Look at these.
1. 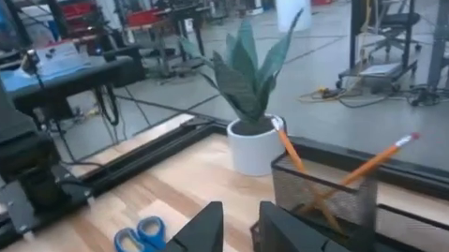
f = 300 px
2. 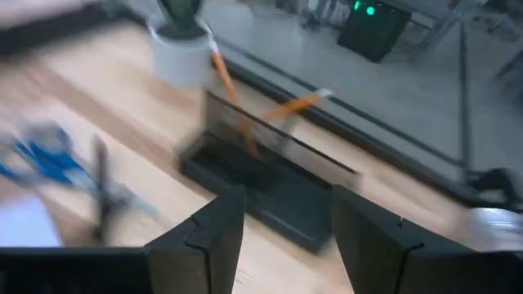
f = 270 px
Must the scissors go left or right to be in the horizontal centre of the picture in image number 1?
right
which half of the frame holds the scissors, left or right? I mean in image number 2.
left
